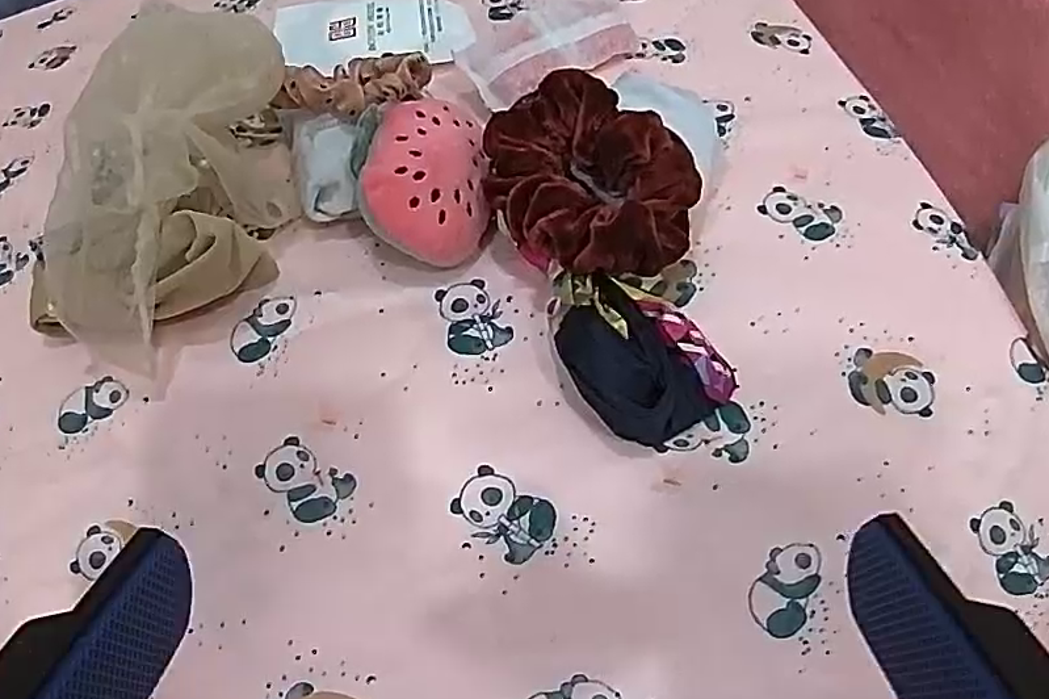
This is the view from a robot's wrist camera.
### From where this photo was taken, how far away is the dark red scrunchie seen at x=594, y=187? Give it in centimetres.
29 cm

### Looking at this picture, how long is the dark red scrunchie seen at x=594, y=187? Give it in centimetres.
9 cm

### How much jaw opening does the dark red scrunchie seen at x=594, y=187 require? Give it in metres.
0.06 m

